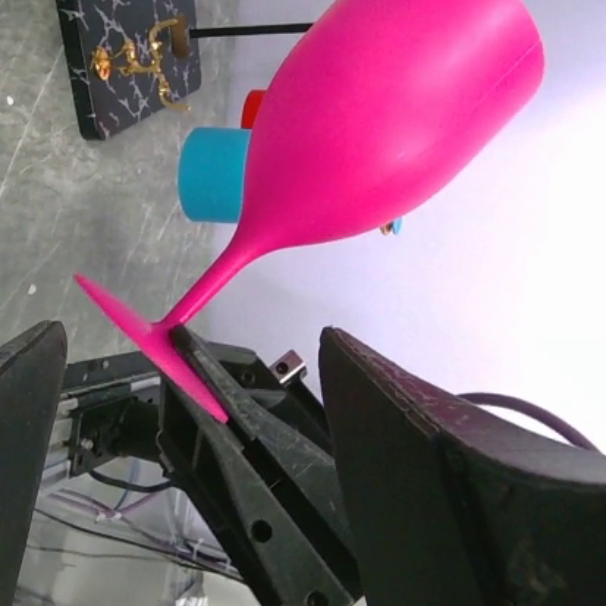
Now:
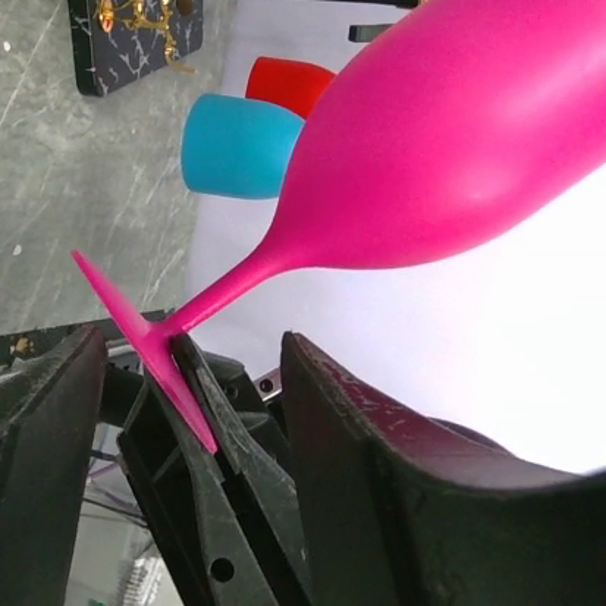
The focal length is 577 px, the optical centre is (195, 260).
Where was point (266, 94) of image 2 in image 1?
hidden
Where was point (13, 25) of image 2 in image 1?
[15, 81]
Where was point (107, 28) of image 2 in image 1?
[105, 76]
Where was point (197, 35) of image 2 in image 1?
[195, 76]
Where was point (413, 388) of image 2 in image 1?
hidden
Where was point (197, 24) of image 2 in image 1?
[194, 66]
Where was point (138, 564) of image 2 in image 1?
[179, 604]
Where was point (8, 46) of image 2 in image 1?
[11, 100]
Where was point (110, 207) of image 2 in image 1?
[122, 244]
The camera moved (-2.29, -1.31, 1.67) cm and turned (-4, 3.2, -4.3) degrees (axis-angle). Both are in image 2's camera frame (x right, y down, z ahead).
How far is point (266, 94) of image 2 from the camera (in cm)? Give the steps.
Same point in image 1: hidden, so can't triangulate
Estimated depth: about 54.5 cm
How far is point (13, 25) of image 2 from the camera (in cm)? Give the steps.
Same point in image 1: (15, 81)
Lens distortion: small
Without the rotation = (15, 81) rotated by (4, -3.2, 4.3) degrees = (-10, 17)
Shift in x = -10 - 13 = -23 px
Pixels from centre = -10 - 195 = -205 px
Depth = (focal length * move right - pixels from centre * move ahead) / shift = (577 * (-2.29) - (-205) * 1.67) / (-23) = (-1321.33 - (-342.35)) / (-23) = -978.98 / (-23) = 42.6 cm
